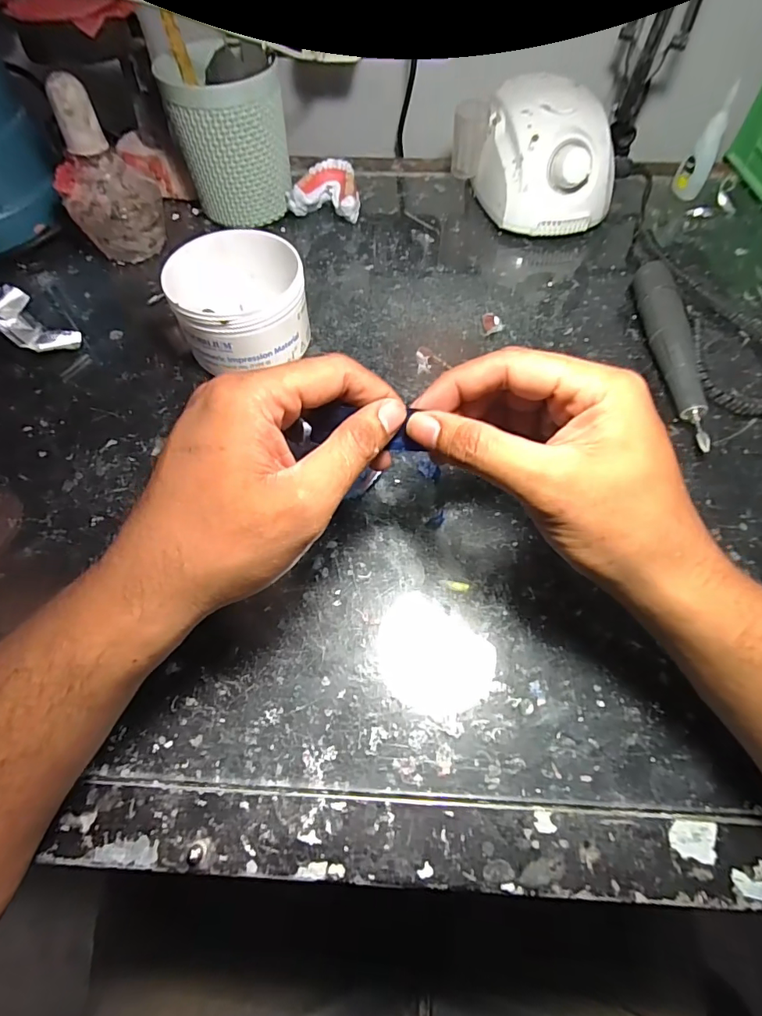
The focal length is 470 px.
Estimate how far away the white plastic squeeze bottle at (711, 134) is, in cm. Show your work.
Edges: (739, 79), (679, 199)
Physical size ~ 12.4 cm
Size in pixels = sqrt((739 - 679)**2 + (199 - 79)**2) = 134 px
Distance = focal length * physical size / size in pixels = 470 * 12.4 / 134 = 43.5 cm
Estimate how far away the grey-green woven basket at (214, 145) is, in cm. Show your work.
Edges: (204, 40), (262, 227)
Physical size ~ 17.4 cm
Size in pixels = sqrt((262 - 204)**2 + (227 - 40)**2) = 196 px
Distance = focal length * physical size / size in pixels = 470 * 17.4 / 196 = 41.7 cm
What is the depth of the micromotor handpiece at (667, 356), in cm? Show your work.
Edges: (645, 262), (707, 453)
Physical size ~ 14.6 cm
Size in pixels = sqrt((707 - 645)**2 + (453 - 262)**2) = 201 px
Distance = focal length * physical size / size in pixels = 470 * 14.6 / 201 = 34.1 cm
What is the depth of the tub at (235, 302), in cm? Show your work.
Edges: (160, 287), (305, 287)
Physical size ~ 10.5 cm
Size in pixels = 305 - 160 = 145 px
Distance = focal length * physical size / size in pixels = 470 * 10.5 / 145 = 34.0 cm
